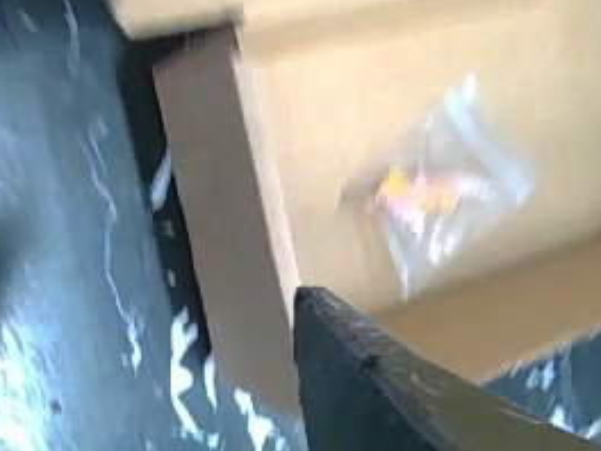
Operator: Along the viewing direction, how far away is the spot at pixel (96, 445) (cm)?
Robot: 24.0 cm
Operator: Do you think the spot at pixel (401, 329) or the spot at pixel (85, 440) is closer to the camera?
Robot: the spot at pixel (85, 440)
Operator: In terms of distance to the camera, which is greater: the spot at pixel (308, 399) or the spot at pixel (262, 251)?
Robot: the spot at pixel (262, 251)
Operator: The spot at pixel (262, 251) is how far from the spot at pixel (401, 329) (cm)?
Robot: 7.8 cm
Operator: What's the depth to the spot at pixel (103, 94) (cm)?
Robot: 23.4 cm
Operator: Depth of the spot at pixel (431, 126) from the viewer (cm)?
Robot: 29.2 cm
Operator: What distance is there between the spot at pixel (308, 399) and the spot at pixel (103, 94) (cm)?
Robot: 12.4 cm
